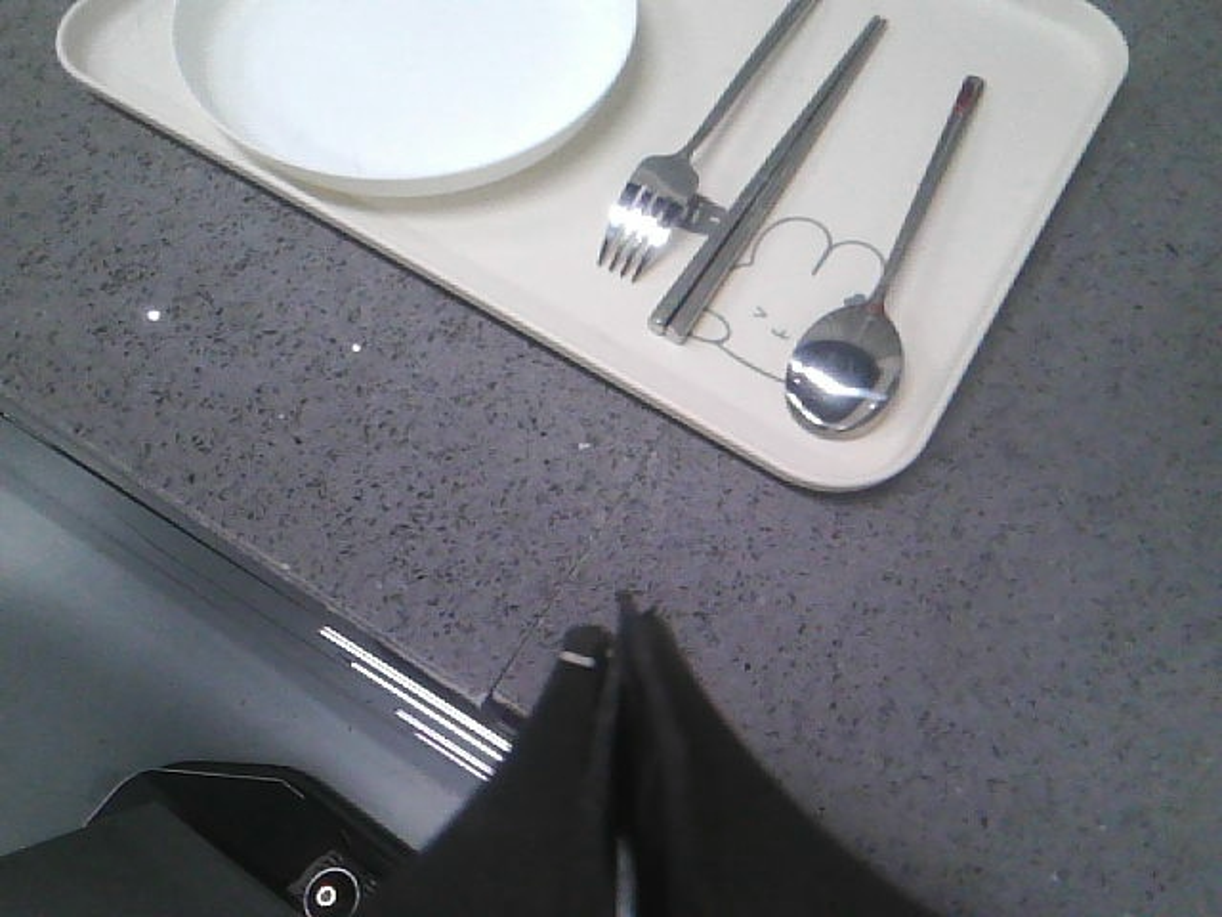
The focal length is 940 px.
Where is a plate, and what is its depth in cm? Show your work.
Position in the image: (363, 96)
Endpoints: (195, 98), (600, 98)
Apparent size = 600 - 195 = 405 px
Actual size: about 15.6 cm
Depth = focal length * actual size / apparent size = 940 * 15.6 / 405 = 36.2 cm
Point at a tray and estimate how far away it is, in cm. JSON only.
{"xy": [510, 243], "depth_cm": 35.1}
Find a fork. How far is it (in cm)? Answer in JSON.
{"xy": [659, 199], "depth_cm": 35.5}
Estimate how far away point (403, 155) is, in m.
0.365
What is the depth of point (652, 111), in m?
0.381
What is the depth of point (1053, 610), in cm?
29.1
